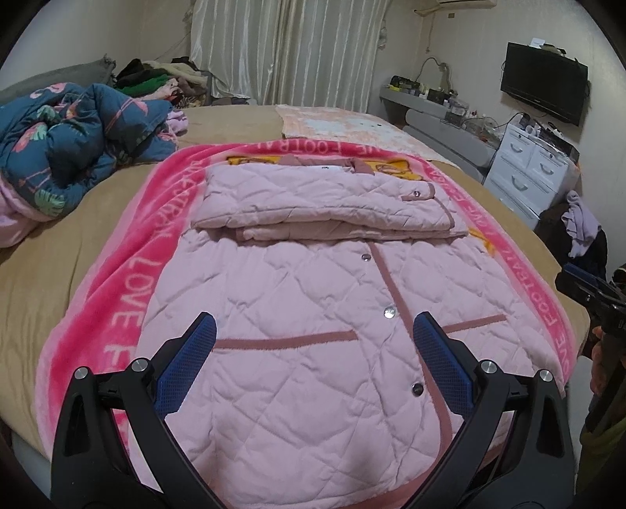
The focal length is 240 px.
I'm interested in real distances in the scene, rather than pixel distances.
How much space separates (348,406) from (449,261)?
0.962 feet

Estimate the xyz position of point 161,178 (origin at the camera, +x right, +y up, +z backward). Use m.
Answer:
(-0.380, 0.177, -0.498)

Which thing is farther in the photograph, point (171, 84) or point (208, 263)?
point (171, 84)

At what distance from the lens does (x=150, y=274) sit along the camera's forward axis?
0.962ft

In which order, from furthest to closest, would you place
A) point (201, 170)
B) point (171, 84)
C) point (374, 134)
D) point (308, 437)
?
point (171, 84)
point (374, 134)
point (201, 170)
point (308, 437)

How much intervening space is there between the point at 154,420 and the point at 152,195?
55.7 cm

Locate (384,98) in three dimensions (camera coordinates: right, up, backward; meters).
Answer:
(0.897, 1.886, -2.504)

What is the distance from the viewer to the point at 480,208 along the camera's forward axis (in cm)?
59.3

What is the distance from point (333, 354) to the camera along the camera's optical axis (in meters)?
0.209

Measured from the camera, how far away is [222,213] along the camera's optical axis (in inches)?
12.85

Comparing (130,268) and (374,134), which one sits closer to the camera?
(130,268)

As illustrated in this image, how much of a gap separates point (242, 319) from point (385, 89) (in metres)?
3.094

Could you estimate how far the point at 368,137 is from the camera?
1001 millimetres

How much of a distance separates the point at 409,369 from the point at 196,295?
24.2cm

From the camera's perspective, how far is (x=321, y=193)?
369 millimetres

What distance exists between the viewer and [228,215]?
326mm

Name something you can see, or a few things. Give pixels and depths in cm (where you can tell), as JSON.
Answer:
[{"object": "bright pink blanket", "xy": [129, 274], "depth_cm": 27.3}, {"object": "crumpled blue floral quilt", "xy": [74, 141]}, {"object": "pale patterned cloth", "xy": [344, 125], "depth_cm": 114.2}, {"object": "thick band", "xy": [321, 200]}, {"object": "pale pink quilted coat", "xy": [297, 298], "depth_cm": 26.7}]

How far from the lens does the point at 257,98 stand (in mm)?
2221
